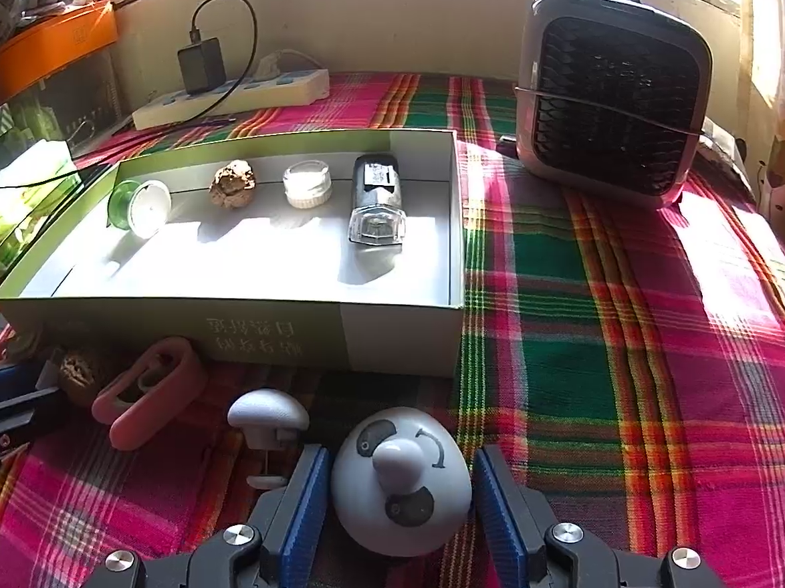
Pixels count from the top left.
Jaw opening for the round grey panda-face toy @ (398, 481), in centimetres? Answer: 3.8 centimetres.
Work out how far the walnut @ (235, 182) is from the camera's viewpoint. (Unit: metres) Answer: 0.207 metres.
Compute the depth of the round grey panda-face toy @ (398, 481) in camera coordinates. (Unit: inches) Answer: 4.0 inches.
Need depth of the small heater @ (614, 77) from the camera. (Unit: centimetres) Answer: 16.5 centimetres.
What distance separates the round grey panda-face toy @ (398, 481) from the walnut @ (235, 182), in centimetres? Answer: 19.1 centimetres.
